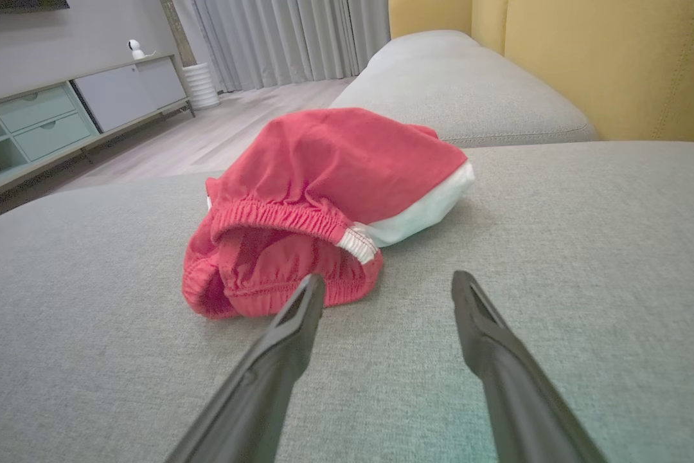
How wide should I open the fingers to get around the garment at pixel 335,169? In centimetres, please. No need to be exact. 10 centimetres
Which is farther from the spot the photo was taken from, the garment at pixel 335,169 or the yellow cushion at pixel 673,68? the yellow cushion
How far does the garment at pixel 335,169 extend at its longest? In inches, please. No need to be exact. 6 inches
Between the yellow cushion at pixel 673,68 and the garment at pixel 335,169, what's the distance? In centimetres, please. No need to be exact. 53 centimetres
